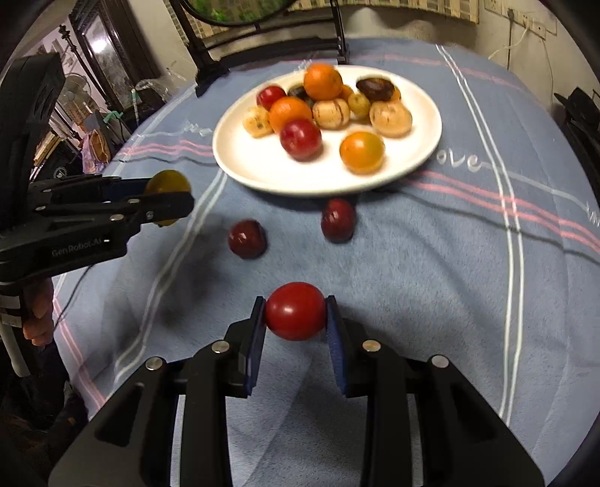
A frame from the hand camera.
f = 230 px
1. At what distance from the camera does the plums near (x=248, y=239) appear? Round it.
17 cm
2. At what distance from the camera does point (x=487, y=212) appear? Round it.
15 cm
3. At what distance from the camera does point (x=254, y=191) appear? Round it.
22 cm
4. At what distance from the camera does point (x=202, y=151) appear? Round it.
28 cm
